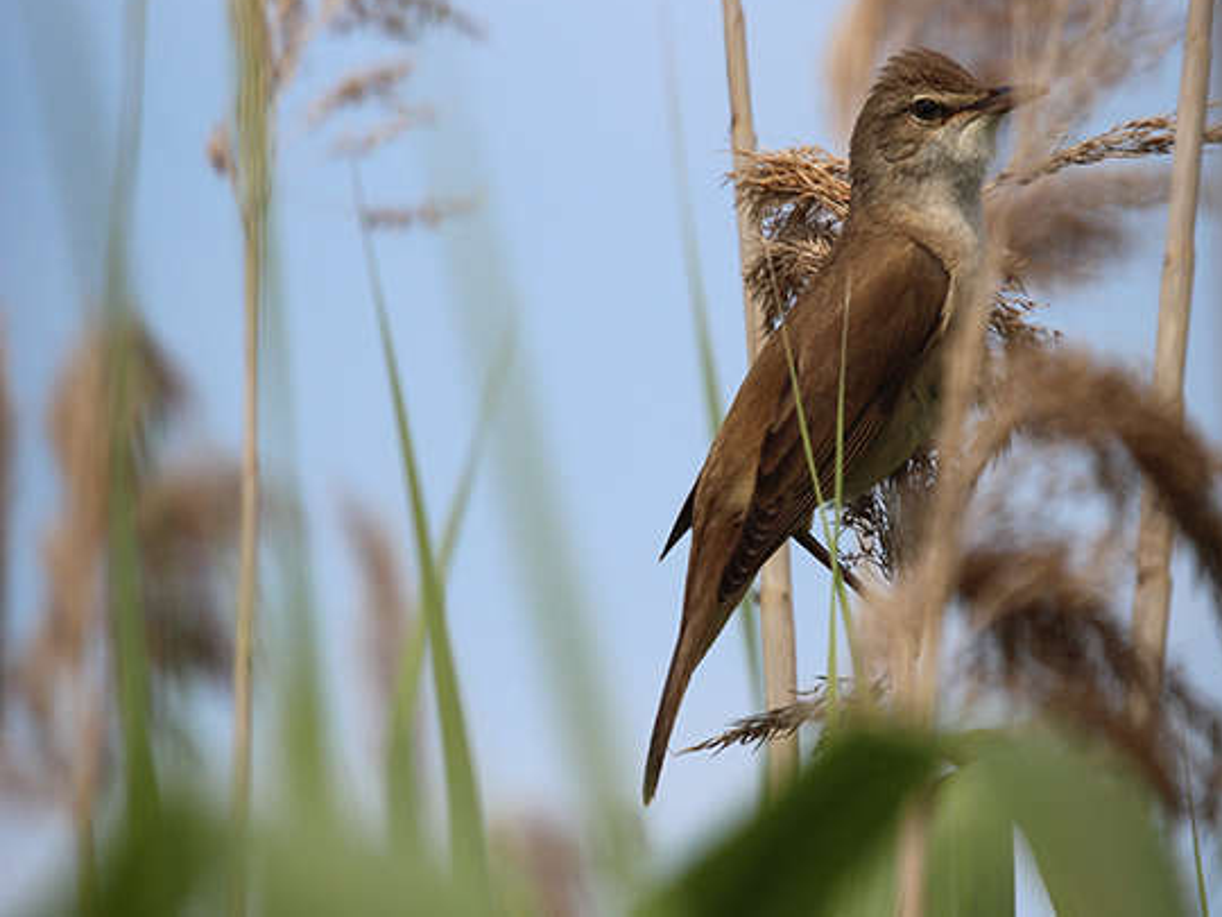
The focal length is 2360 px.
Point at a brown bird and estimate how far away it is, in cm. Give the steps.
Location: (838, 322)
Opposite edges: (641, 791), (974, 84)
Span in the image = √((974 − 641)² + (791 − 84)²) = 781 px
True span ≈ 18.0 cm
Depth = focal length × true span ÷ span in the image = 2360 × 18.0 ÷ 781 = 54.4 cm
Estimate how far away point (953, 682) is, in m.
0.337
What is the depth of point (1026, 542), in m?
0.339
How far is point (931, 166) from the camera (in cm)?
58.1
